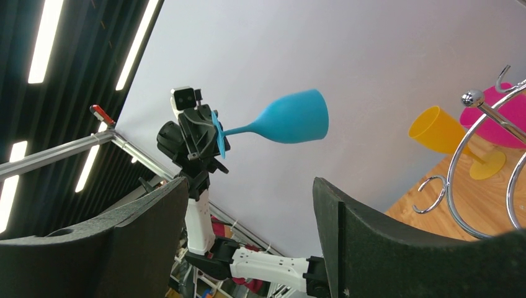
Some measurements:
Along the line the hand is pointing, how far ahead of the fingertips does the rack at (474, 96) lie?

Around 0.071 metres.

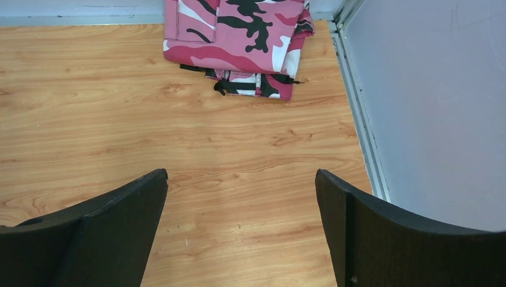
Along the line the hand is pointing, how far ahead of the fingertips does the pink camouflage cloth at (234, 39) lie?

Around 0.361 metres.

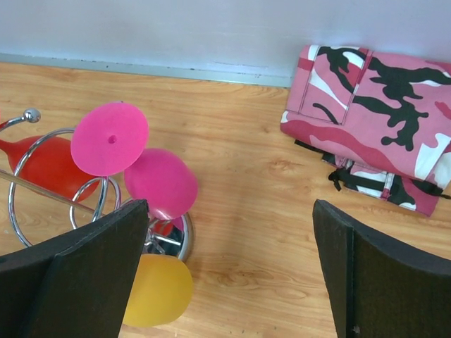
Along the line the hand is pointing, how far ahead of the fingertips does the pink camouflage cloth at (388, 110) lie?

Around 0.254 metres.

